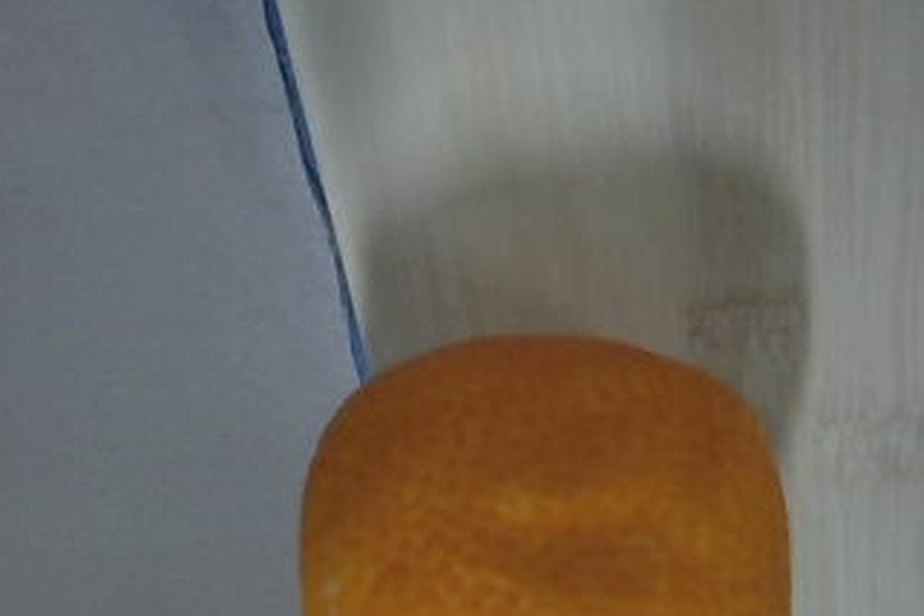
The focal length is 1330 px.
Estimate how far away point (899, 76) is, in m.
0.187
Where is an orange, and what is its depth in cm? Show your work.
Location: (545, 554)
Edges: (303, 582), (787, 582)
Span in the image = 787 - 303 = 484 px
Actual span ~ 6.6 cm
Depth = focal length * actual span / span in the image = 1330 * 6.6 / 484 = 18.1 cm
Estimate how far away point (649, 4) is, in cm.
18.5
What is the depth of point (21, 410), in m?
0.252
